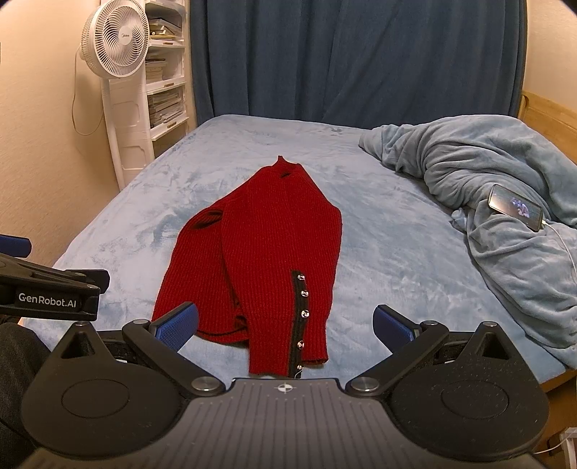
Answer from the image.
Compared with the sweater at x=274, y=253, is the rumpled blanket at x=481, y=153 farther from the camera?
Yes
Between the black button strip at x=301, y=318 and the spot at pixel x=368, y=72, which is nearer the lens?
The black button strip at x=301, y=318
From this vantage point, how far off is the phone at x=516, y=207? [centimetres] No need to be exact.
About 47 centimetres
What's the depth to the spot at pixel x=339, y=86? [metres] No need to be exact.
About 1.30 metres
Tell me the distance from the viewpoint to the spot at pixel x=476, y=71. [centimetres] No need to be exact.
About 107 centimetres
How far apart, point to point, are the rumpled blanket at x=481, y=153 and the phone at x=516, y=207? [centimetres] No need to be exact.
About 21 centimetres
